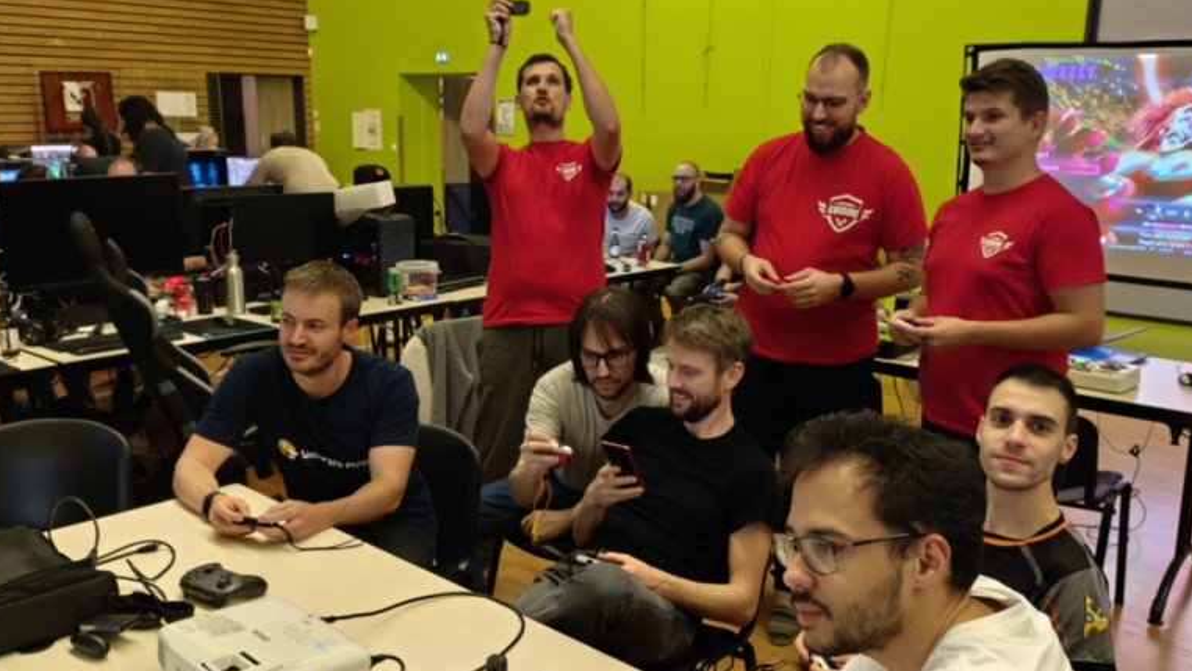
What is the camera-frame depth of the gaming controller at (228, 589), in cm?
203.4
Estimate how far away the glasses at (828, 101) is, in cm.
288.7
